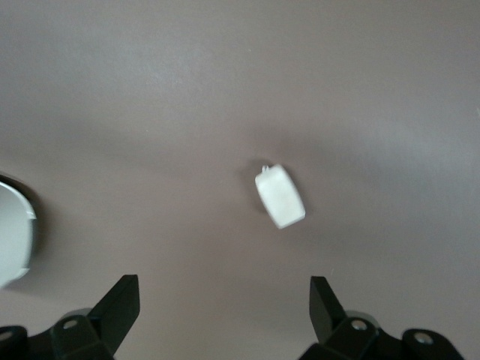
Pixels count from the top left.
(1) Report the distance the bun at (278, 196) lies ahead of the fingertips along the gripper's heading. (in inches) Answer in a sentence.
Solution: Moving straight along its axis, the tool tip reaches the level of the bun at (278, 196) after 5.8 inches.
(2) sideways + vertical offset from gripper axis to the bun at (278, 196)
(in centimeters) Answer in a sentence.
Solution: In the gripper's own frame, pointing the fingers straight at the bun at (278, 196) calls for a shift of 4.9 centimeters to the right and 3.5 centimeters up.
